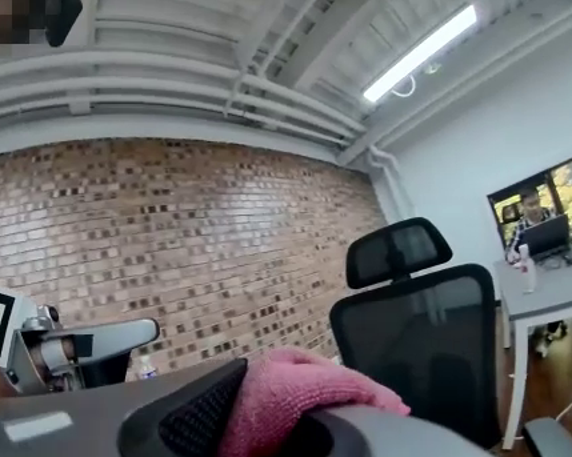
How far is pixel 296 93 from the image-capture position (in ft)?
5.201

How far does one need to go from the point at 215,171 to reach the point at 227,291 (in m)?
0.861

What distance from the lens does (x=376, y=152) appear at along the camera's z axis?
7.846 feet

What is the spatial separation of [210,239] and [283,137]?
144.0 centimetres

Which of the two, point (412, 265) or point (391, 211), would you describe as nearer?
point (412, 265)

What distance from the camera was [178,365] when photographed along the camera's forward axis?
2.568 ft

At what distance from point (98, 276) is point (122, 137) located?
3.096 ft

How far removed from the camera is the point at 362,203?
8.616 ft

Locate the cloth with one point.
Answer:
(291,397)

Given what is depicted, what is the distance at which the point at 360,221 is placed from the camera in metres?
2.425

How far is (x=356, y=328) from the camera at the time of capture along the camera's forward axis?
2.012 feet

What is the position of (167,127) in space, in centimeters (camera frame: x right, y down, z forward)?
(-84.3, -78.8, 129.8)

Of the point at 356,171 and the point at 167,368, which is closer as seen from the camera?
the point at 167,368

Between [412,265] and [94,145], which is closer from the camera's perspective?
[412,265]

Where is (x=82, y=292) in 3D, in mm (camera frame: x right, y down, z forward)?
(-964, 275, 638)

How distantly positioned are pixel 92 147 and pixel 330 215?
2033mm

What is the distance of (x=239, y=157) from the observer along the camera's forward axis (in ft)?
5.276

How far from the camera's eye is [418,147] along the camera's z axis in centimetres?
247.5
